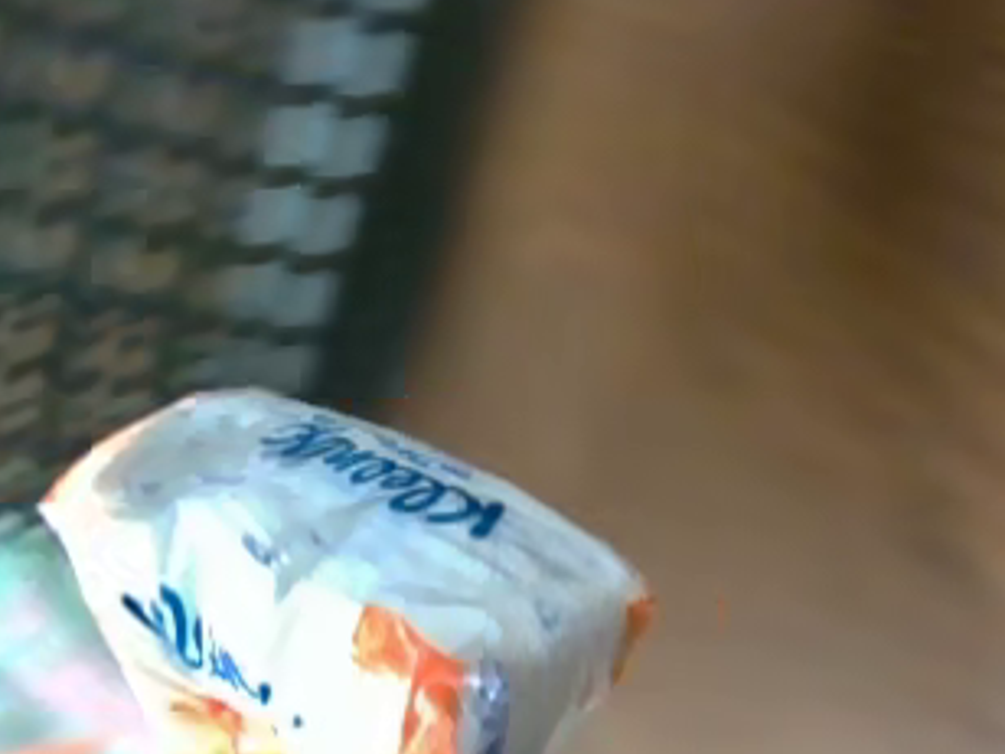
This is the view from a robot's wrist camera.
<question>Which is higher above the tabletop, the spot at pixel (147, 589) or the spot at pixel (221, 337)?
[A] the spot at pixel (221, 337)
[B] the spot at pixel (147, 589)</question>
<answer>B</answer>
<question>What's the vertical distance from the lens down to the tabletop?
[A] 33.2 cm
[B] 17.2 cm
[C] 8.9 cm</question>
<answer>B</answer>
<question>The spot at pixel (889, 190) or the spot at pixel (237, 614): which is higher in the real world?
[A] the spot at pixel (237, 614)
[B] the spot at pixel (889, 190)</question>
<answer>A</answer>
